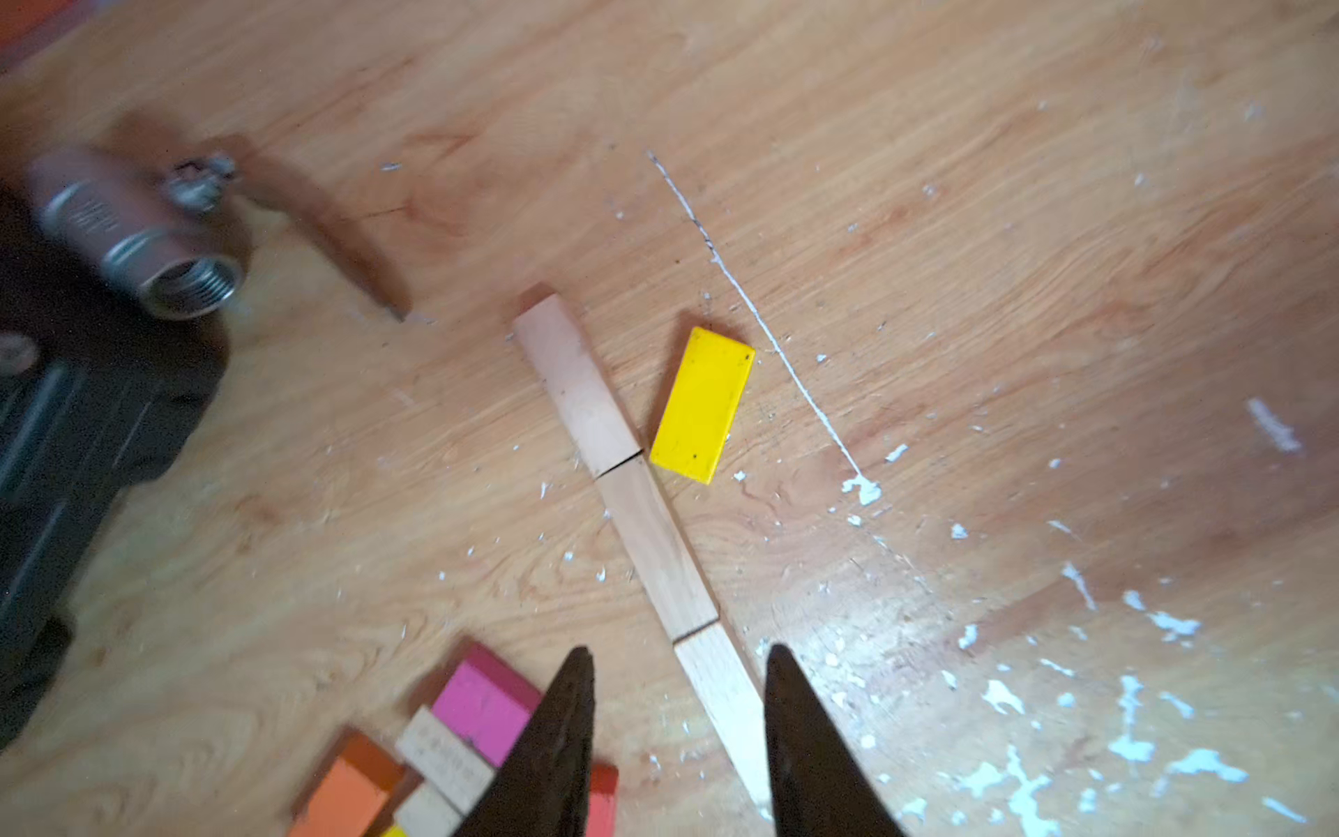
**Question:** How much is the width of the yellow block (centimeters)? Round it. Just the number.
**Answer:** 3

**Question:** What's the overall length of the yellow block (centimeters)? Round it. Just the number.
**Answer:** 6

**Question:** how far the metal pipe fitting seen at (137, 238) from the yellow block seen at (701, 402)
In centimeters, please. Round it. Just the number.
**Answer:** 23

